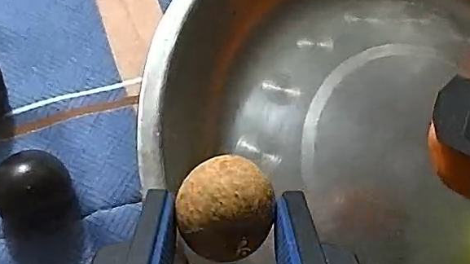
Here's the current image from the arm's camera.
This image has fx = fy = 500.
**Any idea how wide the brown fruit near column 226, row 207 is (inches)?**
0.9 in

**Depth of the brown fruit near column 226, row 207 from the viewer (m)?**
0.110 m

